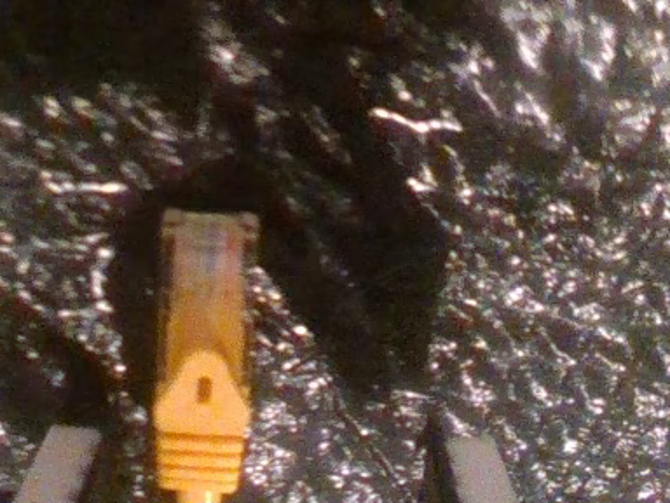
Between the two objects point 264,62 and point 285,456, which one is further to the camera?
point 285,456

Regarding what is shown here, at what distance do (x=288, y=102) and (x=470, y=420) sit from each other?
0.062 metres

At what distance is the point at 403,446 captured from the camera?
165 mm

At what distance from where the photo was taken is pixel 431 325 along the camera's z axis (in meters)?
0.152

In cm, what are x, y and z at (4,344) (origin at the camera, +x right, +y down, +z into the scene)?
(-4.4, 1.3, 14.1)

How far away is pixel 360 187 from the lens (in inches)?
5.37

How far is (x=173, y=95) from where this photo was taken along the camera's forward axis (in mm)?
125

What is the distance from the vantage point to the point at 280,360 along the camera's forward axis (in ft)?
0.494

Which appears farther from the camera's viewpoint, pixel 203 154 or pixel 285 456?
pixel 285 456

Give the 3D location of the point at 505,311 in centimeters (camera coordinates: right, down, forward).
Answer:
(2.4, 0.8, 15.3)

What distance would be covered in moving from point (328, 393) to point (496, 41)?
58 millimetres

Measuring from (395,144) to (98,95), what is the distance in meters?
0.037

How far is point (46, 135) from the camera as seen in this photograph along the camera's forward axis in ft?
0.410

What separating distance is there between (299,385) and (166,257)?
0.109 ft

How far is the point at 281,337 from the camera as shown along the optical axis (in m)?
0.148

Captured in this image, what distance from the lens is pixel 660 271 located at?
15.3cm
